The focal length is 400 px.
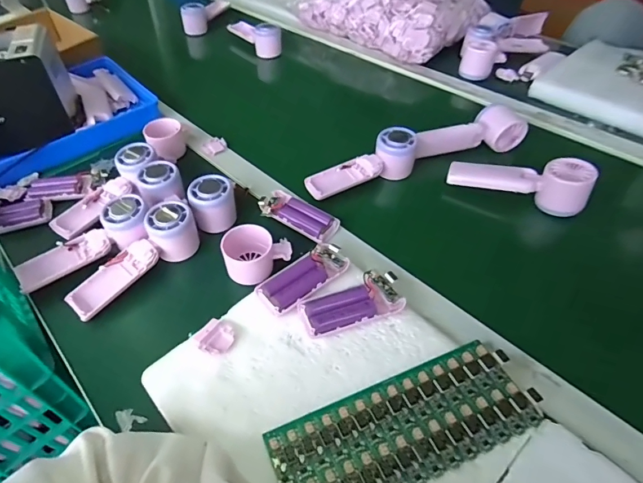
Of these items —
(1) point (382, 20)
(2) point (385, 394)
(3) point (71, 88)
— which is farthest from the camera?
(1) point (382, 20)

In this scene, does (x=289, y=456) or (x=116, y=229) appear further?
(x=116, y=229)

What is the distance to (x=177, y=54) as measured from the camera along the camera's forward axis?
130.9 cm

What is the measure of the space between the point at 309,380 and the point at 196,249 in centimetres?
21.9

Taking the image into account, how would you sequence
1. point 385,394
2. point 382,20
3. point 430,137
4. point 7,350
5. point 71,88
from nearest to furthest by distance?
1. point 385,394
2. point 7,350
3. point 430,137
4. point 71,88
5. point 382,20

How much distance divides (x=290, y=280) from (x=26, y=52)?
49.1 cm

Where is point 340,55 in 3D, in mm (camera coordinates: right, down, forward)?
(39, -420, 920)

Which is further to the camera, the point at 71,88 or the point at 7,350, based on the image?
the point at 71,88

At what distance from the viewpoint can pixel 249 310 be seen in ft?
1.393

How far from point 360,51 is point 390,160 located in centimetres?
42.5

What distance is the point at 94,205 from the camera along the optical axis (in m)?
0.517

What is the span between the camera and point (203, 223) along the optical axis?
19.44 inches

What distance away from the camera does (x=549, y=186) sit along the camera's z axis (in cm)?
53.9

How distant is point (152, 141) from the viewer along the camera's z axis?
0.583 m

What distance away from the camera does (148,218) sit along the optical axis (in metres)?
0.454

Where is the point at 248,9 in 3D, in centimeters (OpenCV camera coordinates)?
(-18.7, -58.6, 100.5)

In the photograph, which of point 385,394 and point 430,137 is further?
point 430,137

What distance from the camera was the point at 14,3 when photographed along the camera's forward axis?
3.520ft

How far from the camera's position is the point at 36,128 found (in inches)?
22.78

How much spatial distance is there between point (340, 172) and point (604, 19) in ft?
2.128

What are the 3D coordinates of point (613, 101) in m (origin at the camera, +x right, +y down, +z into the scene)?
(0.455, -0.219, 0.679)

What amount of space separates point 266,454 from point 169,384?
0.111 m

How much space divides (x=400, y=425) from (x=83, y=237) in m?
0.411
